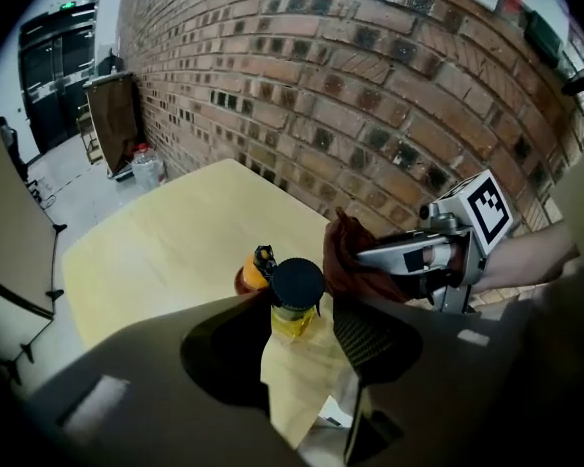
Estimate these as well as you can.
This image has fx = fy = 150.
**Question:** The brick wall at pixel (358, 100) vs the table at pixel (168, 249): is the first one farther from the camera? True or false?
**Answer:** false

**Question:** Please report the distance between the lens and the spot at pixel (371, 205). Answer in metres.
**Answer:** roughly 0.346 m

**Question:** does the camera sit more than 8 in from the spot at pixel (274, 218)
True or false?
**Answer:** true

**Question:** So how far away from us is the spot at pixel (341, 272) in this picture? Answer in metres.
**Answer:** roughly 0.146 m

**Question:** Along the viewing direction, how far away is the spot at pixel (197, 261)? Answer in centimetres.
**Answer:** roughly 27.5 cm

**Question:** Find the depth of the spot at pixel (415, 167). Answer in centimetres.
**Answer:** roughly 23.7 cm

